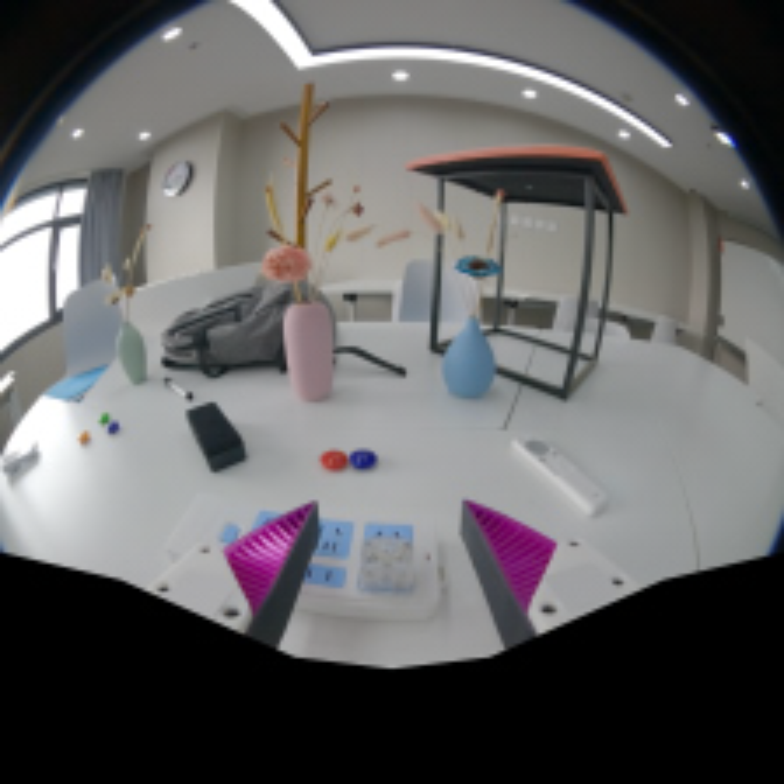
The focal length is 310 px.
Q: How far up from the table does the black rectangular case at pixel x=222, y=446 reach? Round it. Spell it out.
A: four centimetres
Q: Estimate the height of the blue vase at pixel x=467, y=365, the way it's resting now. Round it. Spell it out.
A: eleven centimetres
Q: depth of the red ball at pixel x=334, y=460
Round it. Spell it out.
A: thirty-three centimetres
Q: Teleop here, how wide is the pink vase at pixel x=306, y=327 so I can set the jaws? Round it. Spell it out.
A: seven centimetres
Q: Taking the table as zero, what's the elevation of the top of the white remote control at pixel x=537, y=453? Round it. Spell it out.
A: two centimetres
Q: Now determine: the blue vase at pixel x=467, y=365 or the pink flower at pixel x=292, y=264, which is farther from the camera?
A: the blue vase
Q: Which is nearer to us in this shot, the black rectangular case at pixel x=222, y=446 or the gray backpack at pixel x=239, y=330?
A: the black rectangular case
